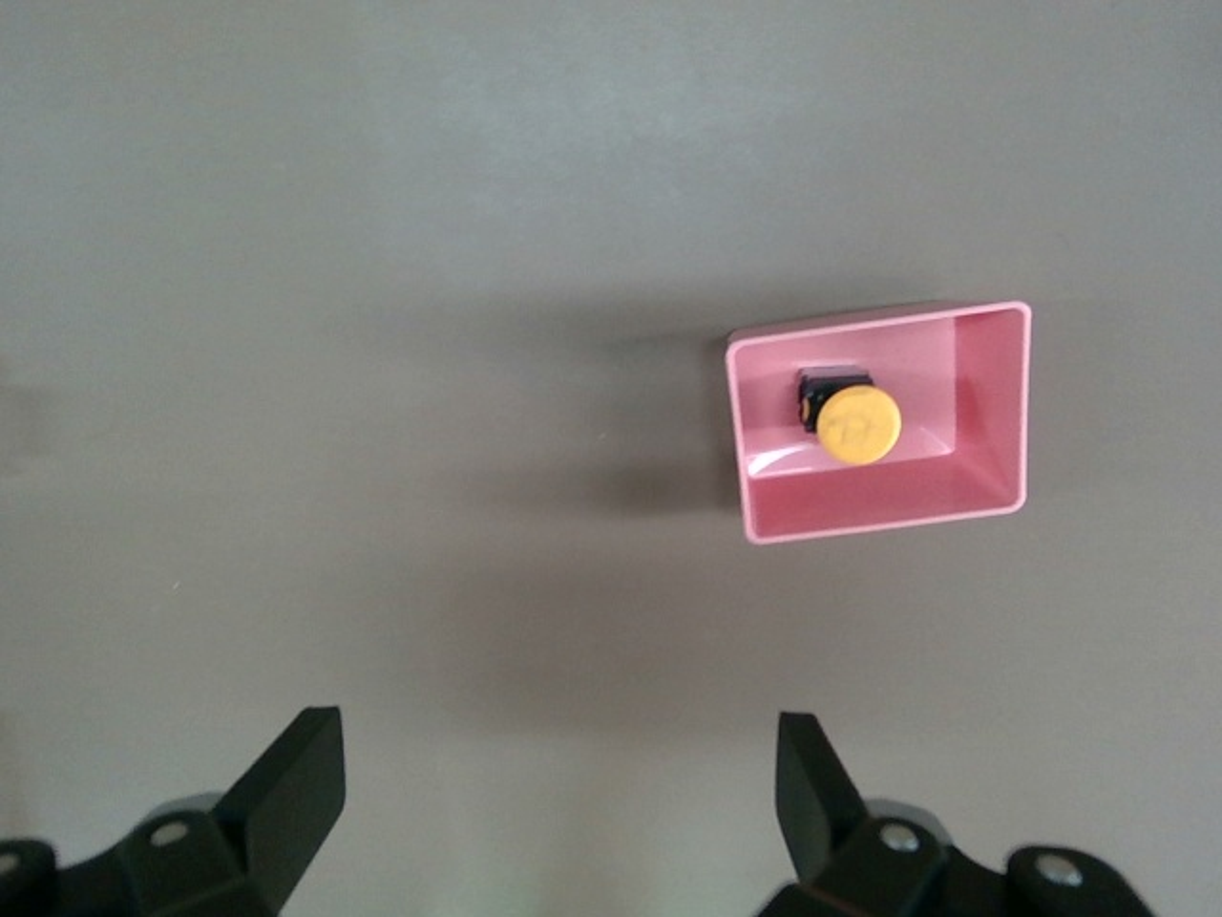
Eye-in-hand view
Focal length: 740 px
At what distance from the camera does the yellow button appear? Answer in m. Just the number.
0.351
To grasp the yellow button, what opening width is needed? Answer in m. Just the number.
0.039
